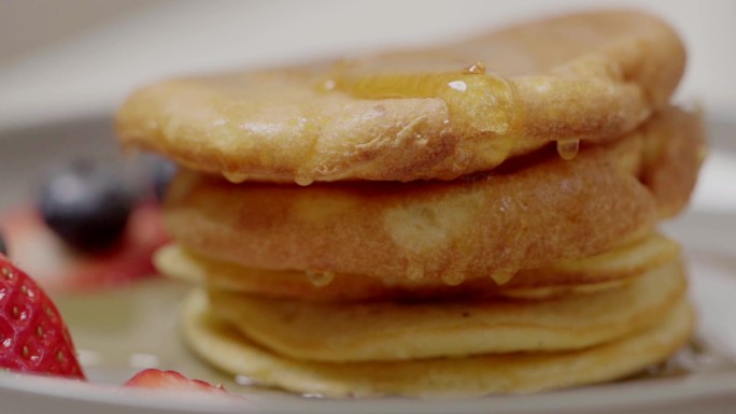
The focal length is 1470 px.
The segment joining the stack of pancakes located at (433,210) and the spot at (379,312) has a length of 2.5 cm.
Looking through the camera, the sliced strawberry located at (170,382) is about 22.2 cm away.
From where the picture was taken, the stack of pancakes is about 23.8 cm away.
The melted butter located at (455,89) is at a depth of 23.4 cm.
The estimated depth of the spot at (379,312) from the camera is 25.3 cm.
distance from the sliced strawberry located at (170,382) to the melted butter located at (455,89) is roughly 6.4 cm
